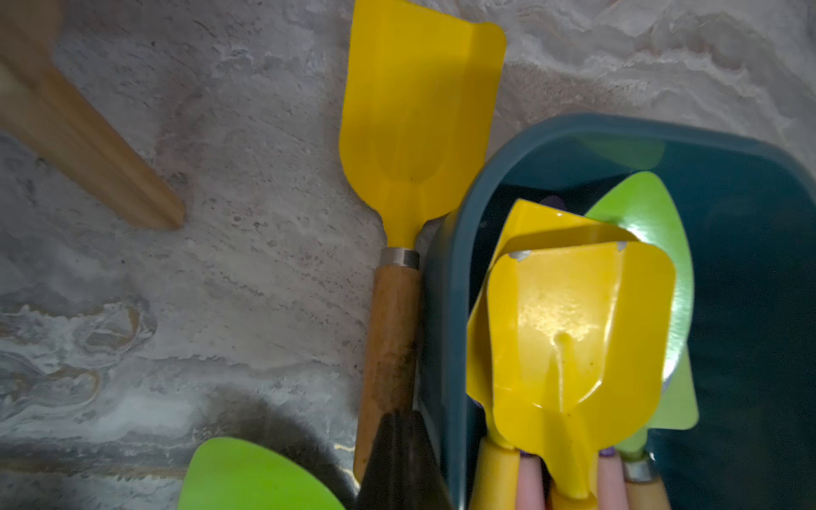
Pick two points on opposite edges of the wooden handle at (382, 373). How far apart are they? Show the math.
Actual span ≈ 2.0 cm
Opposite edges: (363, 371), (413, 377)
Span in the image = √((413 − 363)² + (377 − 371)²) = 50 px
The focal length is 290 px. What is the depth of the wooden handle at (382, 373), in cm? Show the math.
Distance from the camera = focal length × actual span / span in the image = 290 × 2.0 / 50 = 11.6 cm
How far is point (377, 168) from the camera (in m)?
0.13
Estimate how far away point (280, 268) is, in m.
0.13
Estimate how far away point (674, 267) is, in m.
0.11
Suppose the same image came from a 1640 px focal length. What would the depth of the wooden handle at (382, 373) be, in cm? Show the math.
Distance from the camera = focal length × actual span / span in the image = 1640 × 2.0 / 50 = 65.6 cm
